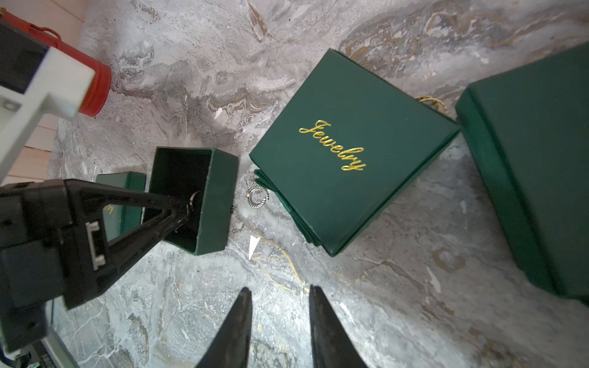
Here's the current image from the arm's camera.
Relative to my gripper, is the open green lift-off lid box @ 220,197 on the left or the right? left
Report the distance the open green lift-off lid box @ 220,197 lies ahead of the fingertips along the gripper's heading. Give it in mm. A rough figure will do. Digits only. 89
